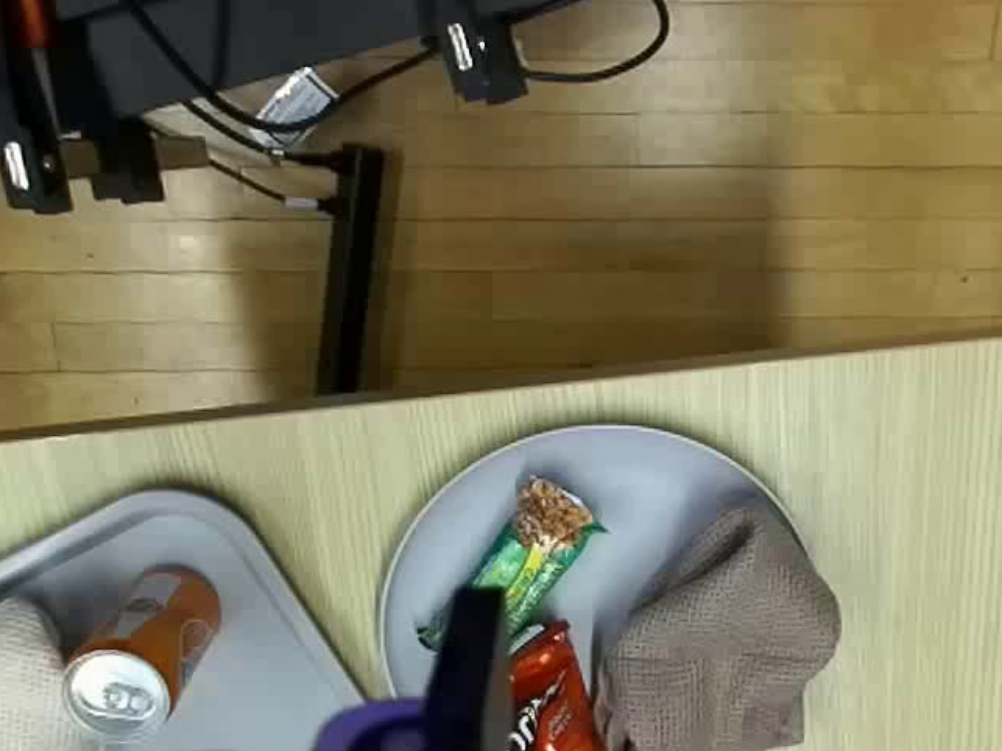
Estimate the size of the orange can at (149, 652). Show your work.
Actual size: about 10.8 cm
Edge pixels: (83, 729), (210, 583)
Apparent size = sqrt((210 - 83)^2 + (729 - 583)^2) = 194 px
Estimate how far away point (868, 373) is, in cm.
65.3
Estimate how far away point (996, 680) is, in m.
0.73
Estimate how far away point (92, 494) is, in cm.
65.0
